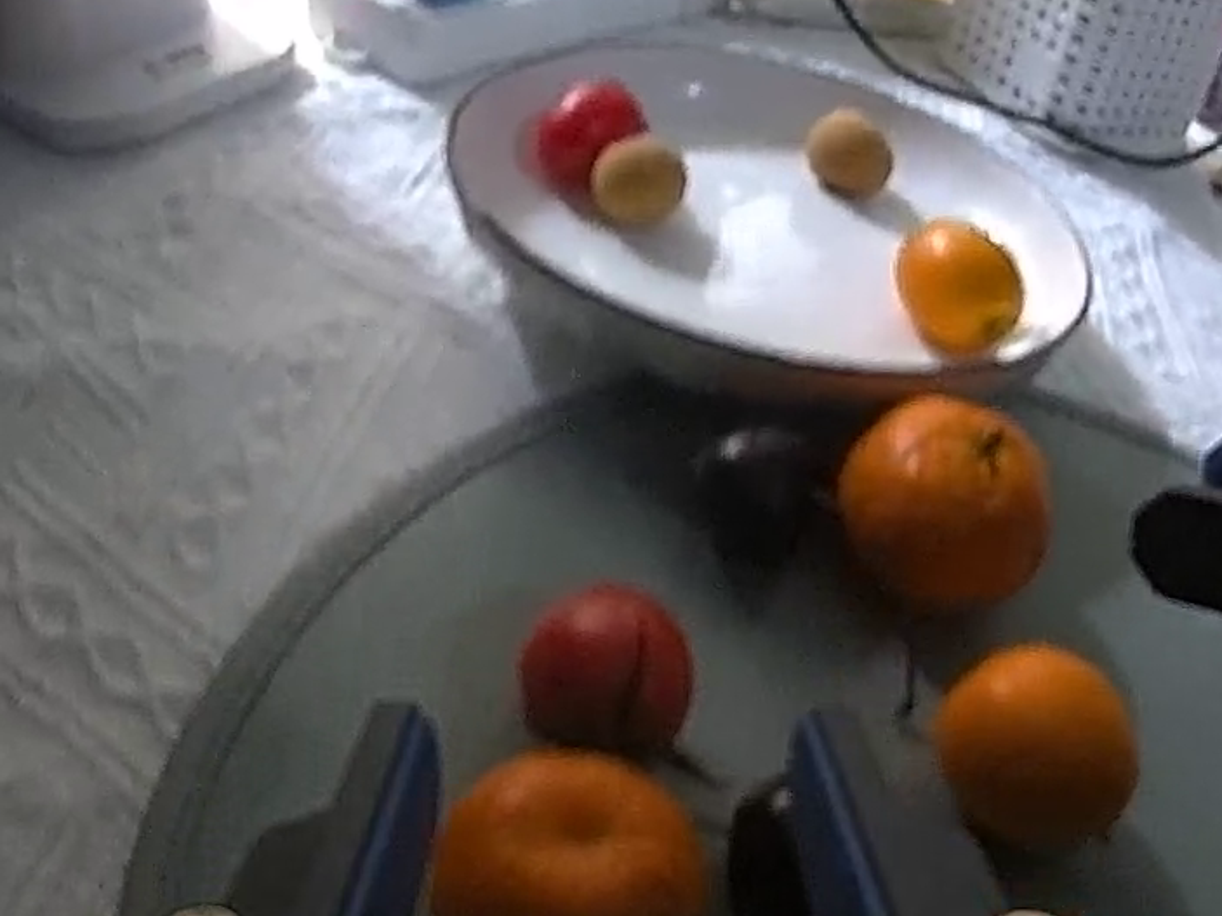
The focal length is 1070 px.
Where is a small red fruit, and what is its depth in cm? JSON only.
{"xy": [607, 673], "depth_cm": 15.8}
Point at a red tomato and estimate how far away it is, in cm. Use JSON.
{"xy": [597, 117], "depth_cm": 28.4}
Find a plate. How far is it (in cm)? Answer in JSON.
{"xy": [762, 289], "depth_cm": 27.4}
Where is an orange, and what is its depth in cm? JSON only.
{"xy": [569, 885], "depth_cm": 12.6}
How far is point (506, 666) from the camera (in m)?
0.187
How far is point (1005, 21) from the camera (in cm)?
40.1
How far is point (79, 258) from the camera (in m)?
0.252
